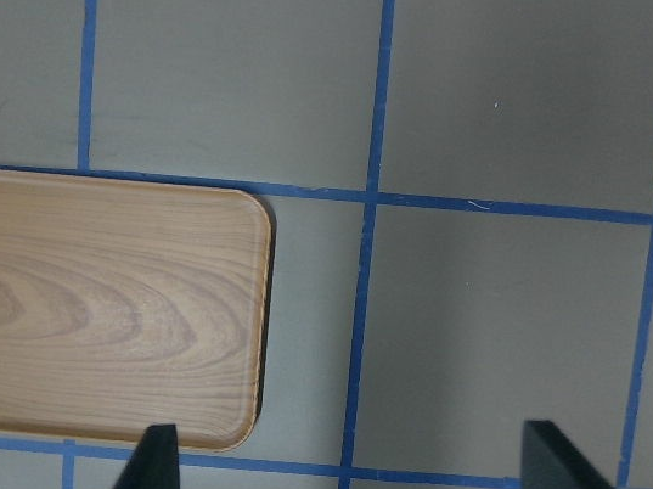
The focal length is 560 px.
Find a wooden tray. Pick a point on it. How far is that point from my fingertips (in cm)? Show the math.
Where the fingertips would meet: pixel (346, 436), depth ≈ 16.0 cm
Wooden tray: pixel (84, 305), depth ≈ 48.4 cm
Ahead = object depth - fingertip depth = 48.4 - 16.0 = 32.4 cm
Right of the fingertips ≈ -19.9 cm
Down from the fingertips ≈ 0.4 cm
Straight-line distance = √(ahead² + right² + down²) = √(32.4² + (-19.9)² + 0.4²) = 38.0 cm
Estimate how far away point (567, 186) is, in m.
0.47
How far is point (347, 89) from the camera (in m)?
0.47
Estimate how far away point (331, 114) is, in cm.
47.3
